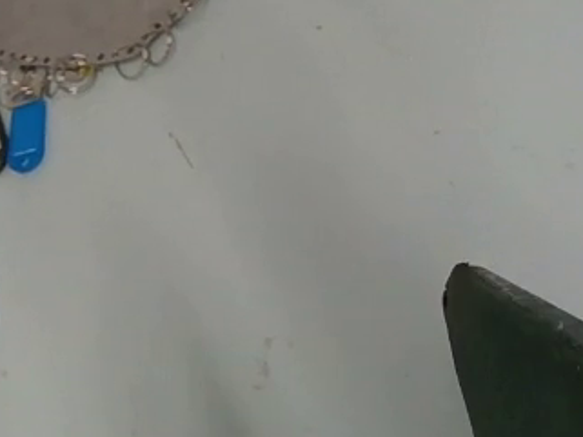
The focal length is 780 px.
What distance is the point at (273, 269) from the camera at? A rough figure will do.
About 33 centimeters.
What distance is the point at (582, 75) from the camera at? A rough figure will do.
About 31 centimeters.
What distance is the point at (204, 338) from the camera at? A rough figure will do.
About 34 centimeters.
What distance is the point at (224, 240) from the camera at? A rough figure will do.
About 35 centimeters.
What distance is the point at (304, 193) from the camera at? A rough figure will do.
About 34 centimeters.
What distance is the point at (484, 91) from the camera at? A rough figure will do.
About 32 centimeters.
